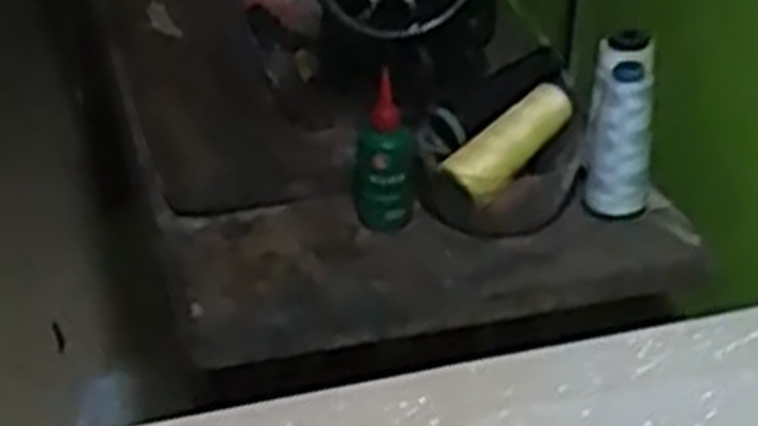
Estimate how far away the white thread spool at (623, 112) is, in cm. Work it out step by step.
Edge pixels: (623, 29), (614, 218)
Actual span ≈ 14.1 cm
Span in pixels = √((623 − 614)² + (218 − 29)²) = 189 px
Focal length ≈ 1300 px
Depth = focal length × actual span ÷ span in pixels = 1300 × 14.1 ÷ 189 = 97.0 cm
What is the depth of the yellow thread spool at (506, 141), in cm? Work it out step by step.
Edge pixels: (458, 185), (570, 97)
Actual span ≈ 10.5 cm
Span in pixels = √((570 − 458)² + (185 − 97)²) = 142 px
Depth = focal length × actual span ÷ span in pixels = 1300 × 10.5 ÷ 142 = 96.1 cm
